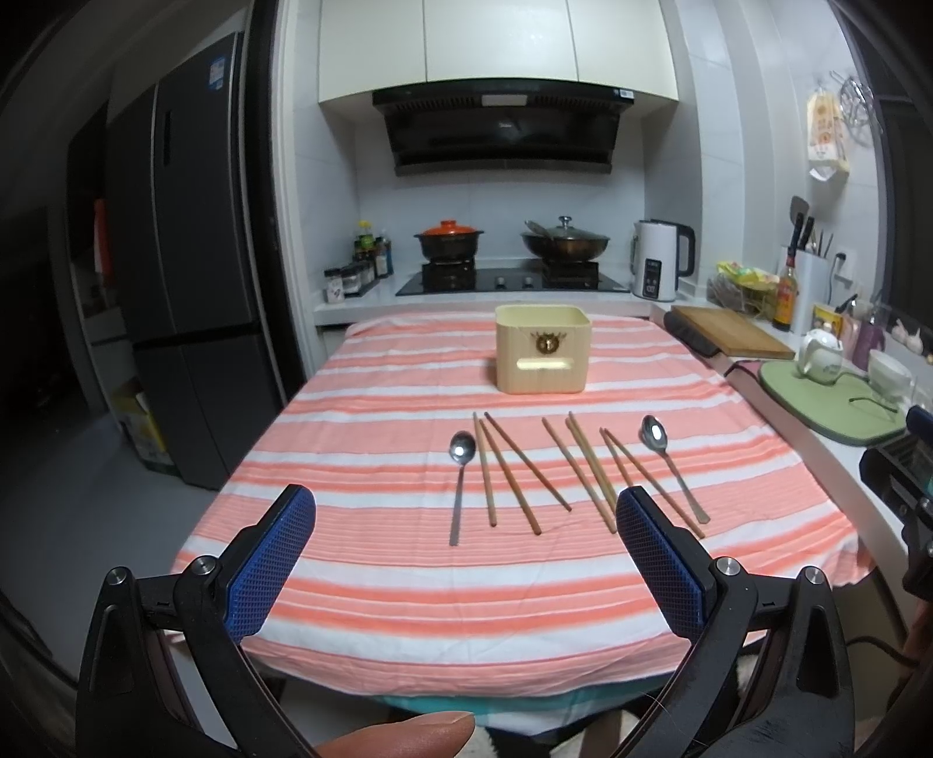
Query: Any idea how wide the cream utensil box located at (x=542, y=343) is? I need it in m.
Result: 0.158
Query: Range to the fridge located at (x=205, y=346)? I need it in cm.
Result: 103.6
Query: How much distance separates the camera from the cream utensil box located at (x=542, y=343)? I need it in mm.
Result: 576
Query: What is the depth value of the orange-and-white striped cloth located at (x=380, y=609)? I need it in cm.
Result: 27.5
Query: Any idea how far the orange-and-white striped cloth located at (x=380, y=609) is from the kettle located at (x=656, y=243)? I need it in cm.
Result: 107.4
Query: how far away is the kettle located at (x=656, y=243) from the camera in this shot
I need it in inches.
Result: 34.7
